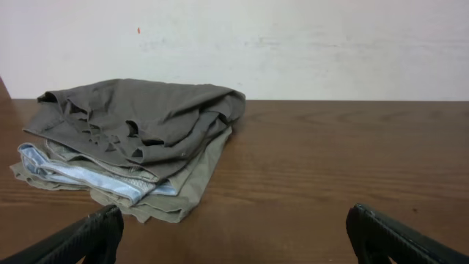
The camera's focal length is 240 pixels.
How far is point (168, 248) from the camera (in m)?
0.264
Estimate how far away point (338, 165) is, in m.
0.400
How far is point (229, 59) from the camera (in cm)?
57.7
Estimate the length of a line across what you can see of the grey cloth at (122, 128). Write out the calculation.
Actual size ≈ 27.6 cm
Edges: (29, 122), (217, 135)
Apparent size = √((217 - 29)² + (135 - 122)²) = 188 px
